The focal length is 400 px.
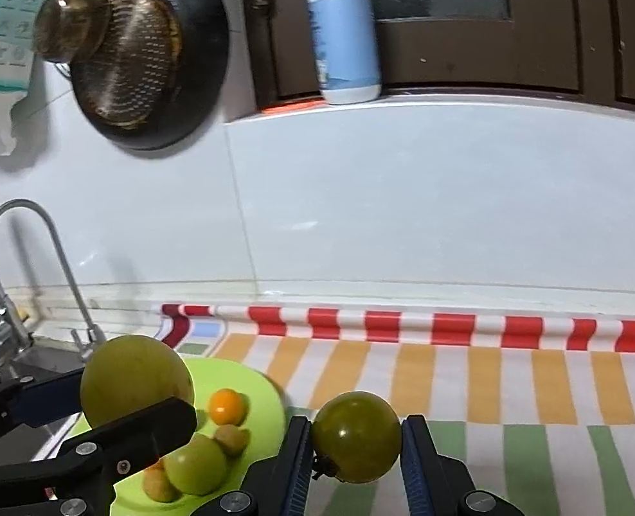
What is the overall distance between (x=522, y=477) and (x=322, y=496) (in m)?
0.153

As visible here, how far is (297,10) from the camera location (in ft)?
1.276

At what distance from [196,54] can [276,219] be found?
19.7 cm

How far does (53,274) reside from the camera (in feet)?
1.973

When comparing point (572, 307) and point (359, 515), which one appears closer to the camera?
point (359, 515)

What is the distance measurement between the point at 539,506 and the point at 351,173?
1.093 ft

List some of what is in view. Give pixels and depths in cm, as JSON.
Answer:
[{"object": "small dark-green fruit", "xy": [357, 437], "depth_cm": 10.4}]

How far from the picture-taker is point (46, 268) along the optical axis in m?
0.602

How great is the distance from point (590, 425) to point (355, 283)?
282 mm

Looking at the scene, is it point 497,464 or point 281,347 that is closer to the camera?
point 497,464

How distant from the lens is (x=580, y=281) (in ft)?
1.140

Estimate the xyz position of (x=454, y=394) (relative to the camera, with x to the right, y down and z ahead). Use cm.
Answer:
(12.4, 12.2, 32.9)

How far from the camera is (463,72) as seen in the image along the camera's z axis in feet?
1.209

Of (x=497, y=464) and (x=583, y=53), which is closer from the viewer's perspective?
(x=497, y=464)

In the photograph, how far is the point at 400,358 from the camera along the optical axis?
1.281 feet

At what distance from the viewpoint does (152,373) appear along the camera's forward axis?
5.60 inches

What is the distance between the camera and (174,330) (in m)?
0.512

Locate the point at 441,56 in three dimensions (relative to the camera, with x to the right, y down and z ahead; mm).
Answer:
(124, -220, 368)
